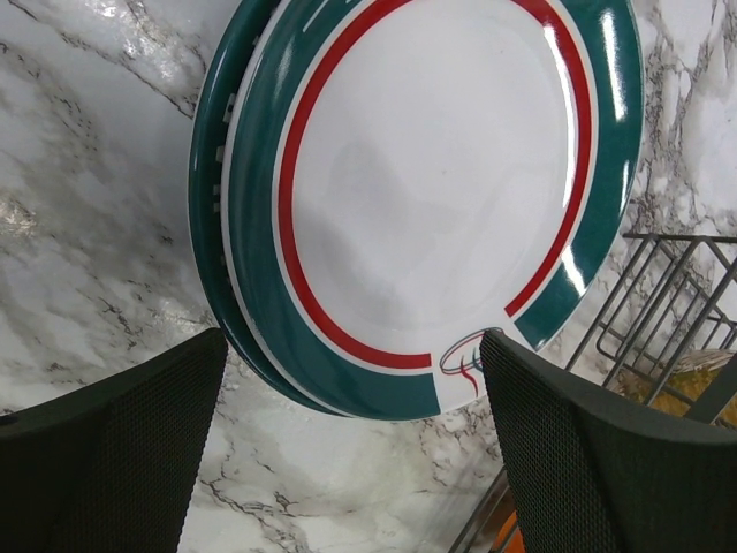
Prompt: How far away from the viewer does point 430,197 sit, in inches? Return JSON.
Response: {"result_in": 7.3}

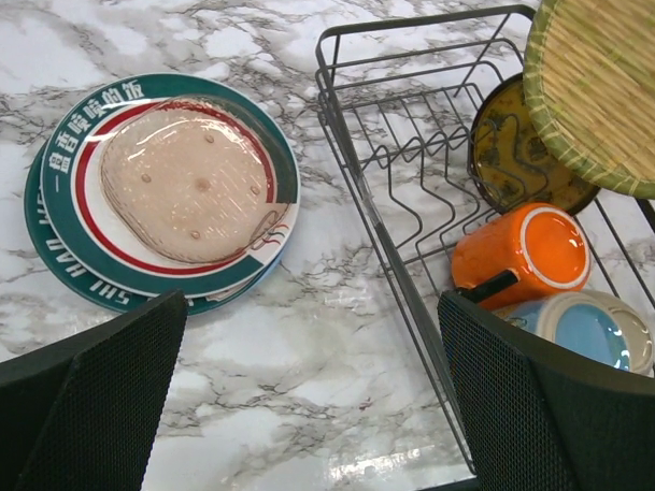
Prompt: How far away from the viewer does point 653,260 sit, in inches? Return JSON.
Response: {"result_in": 20.3}

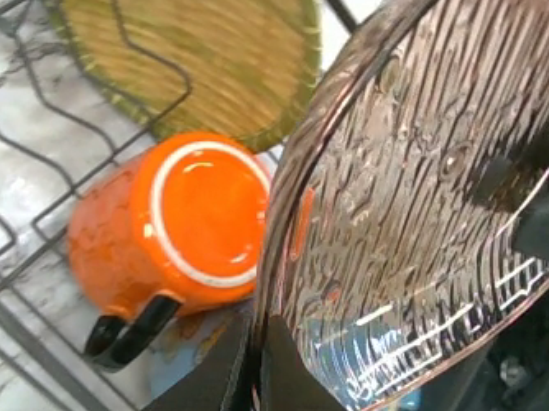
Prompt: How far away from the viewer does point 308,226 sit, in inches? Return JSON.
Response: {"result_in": 5.7}

